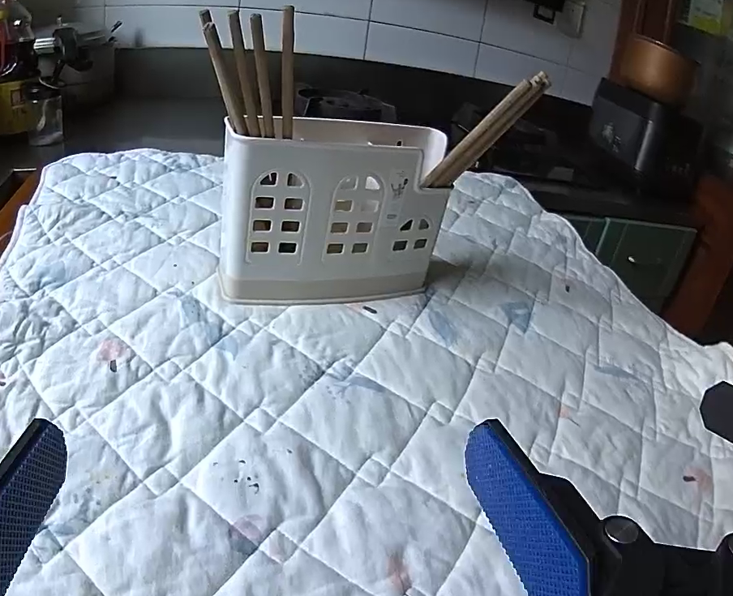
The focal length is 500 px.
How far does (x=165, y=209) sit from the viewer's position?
0.519 meters

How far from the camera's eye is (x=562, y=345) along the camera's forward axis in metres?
0.451

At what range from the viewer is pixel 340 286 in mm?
427

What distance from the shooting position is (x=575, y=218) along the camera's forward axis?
973 millimetres

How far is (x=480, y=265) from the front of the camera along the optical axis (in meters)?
0.544

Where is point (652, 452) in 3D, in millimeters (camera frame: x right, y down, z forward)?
(239, 123, 347)

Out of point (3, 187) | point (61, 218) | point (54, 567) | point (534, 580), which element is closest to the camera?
point (534, 580)

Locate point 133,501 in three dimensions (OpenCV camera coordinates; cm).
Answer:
(-12.2, 11.3, 23.5)

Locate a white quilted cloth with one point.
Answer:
(229, 409)

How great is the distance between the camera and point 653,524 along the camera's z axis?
285 mm

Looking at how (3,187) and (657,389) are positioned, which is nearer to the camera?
(657,389)

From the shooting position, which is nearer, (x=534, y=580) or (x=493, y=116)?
(x=534, y=580)

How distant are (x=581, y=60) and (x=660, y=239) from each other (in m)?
0.637

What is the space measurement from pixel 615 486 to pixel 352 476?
0.643 feet

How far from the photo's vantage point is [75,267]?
1.302 ft

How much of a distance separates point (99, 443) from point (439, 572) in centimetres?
21.1

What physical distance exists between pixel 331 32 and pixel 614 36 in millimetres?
943

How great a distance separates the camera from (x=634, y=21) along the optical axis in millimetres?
1242
